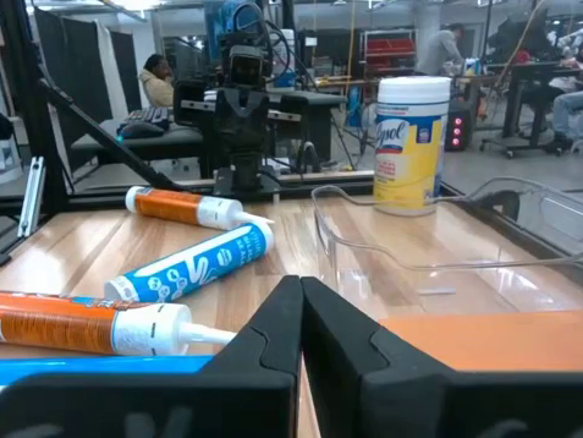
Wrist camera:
From the lens, the spot at pixel (47, 76) is about 0.6 m away.
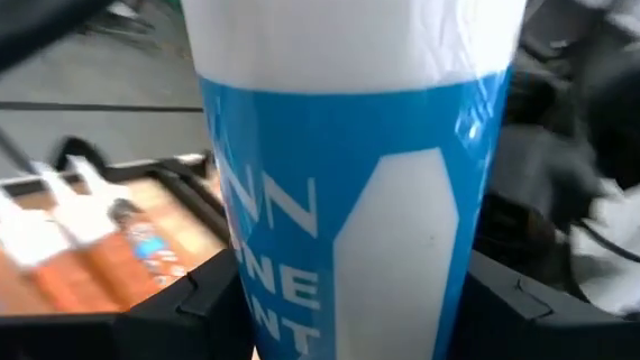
From the lens, the spot at pixel (51, 68) is about 2.6 m away.
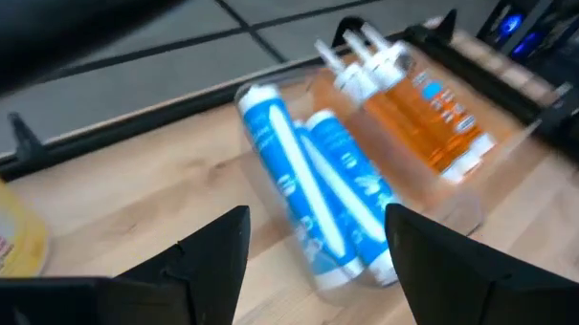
From the lens, the spot at pixel (491, 125) is about 0.5 m away.
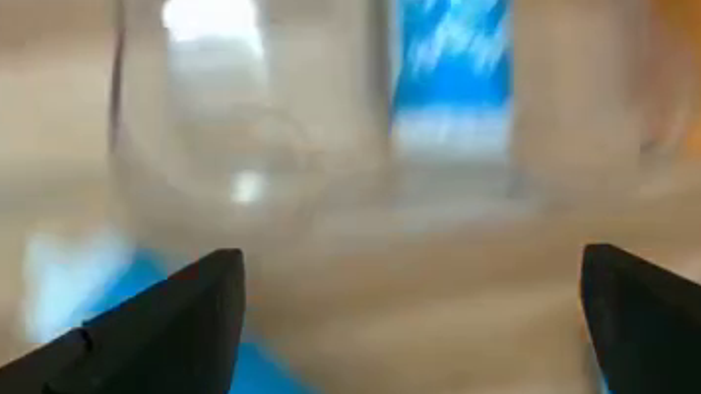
From the lens, the spot at pixel (534, 290) is about 0.3 m away.
